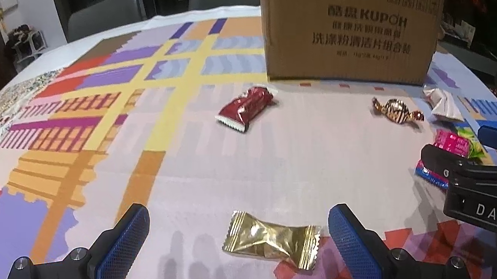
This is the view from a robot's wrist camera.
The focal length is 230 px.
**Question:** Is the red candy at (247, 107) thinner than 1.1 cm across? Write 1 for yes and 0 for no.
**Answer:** 0

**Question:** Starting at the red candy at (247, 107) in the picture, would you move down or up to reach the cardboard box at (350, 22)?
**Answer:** Up

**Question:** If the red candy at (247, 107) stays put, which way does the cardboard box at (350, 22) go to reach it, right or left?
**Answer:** Left

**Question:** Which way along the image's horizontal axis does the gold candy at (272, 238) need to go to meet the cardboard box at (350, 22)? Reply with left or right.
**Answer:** Right

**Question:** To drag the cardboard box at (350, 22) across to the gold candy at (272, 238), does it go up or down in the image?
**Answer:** Down

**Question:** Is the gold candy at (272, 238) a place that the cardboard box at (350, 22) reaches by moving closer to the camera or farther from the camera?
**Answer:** Closer

